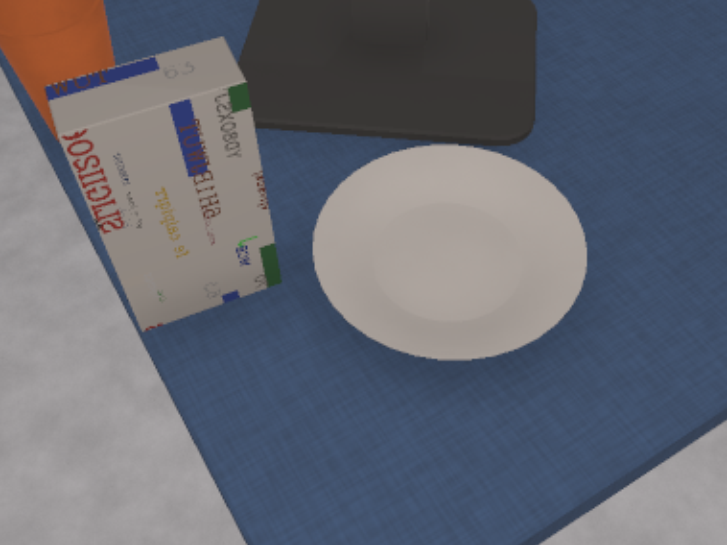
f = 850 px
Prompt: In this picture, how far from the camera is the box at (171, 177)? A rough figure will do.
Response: 42 cm

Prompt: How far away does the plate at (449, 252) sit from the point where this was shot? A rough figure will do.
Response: 52 cm

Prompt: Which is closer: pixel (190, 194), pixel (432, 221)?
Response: pixel (190, 194)

